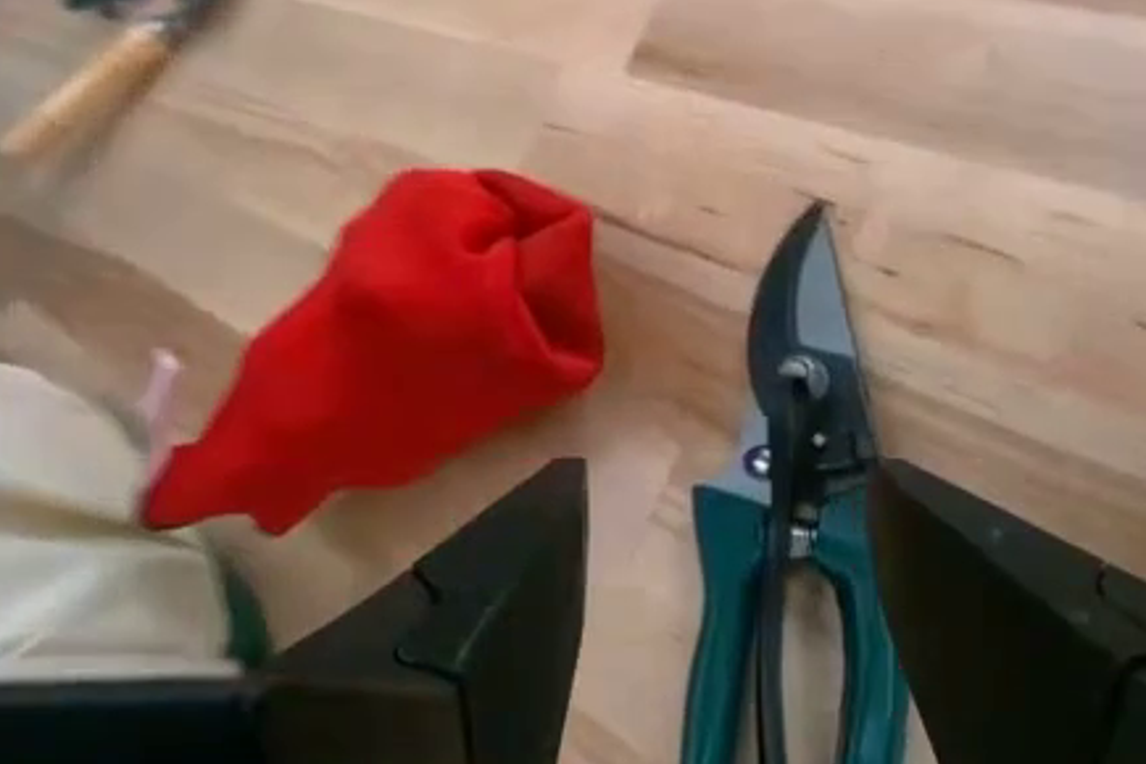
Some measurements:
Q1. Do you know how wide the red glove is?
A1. 2.4 inches

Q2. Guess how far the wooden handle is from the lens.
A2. 15.6 inches

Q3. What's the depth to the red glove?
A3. 8.0 inches

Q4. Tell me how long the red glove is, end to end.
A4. 4.9 inches

